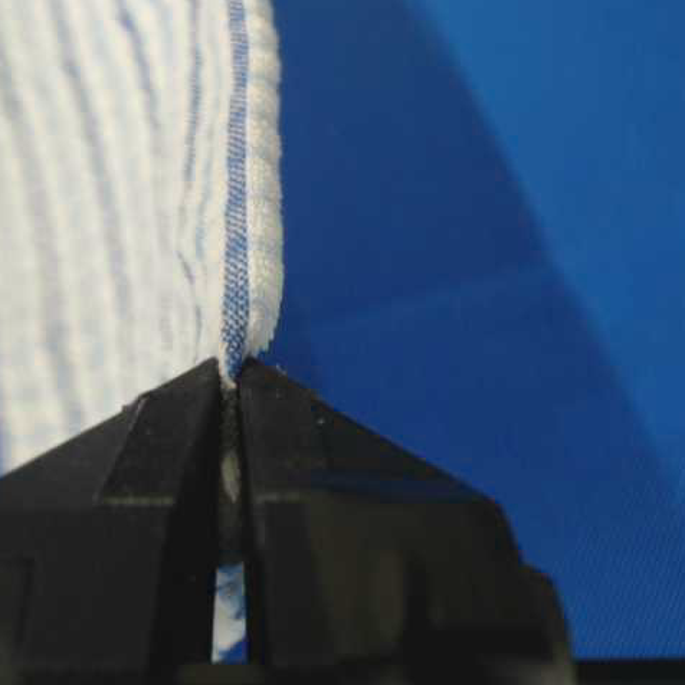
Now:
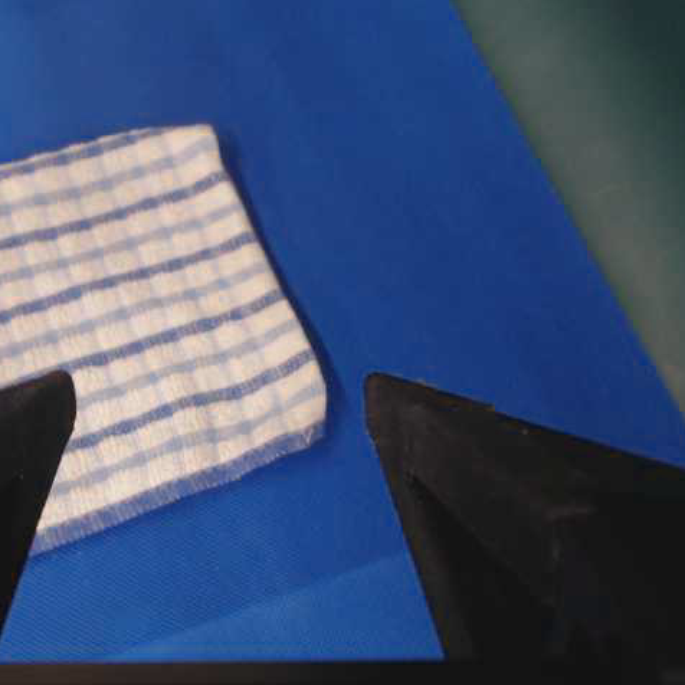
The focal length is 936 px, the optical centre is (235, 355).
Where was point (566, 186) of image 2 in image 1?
out of view
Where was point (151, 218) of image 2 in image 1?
out of view
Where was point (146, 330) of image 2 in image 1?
out of view
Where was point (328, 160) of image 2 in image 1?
out of view
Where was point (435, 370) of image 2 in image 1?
out of view
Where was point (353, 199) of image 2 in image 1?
out of view
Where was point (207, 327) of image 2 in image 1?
out of view
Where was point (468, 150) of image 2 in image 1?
out of view
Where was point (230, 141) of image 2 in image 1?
out of view
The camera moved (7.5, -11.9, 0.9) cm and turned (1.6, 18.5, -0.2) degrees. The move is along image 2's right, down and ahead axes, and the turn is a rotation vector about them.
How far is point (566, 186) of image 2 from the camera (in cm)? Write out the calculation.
In image 1: out of view, so can't triangulate
Estimated depth ≈ 38.1 cm
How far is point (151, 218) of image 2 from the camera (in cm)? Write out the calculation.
In image 1: out of view, so can't triangulate
Estimated depth ≈ 35.5 cm
